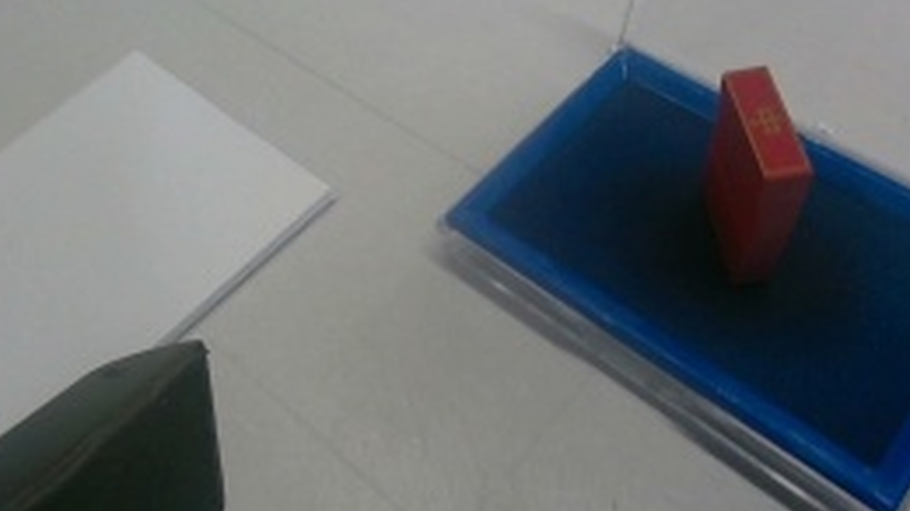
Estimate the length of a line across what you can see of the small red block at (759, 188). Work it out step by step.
Physical size ~ 4.9 cm
Opposite edges: (759, 68), (759, 278)
Size in pixels = 278 - 68 = 210 px
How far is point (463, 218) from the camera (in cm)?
21.0
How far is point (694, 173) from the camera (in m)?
0.21
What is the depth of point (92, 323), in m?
0.22
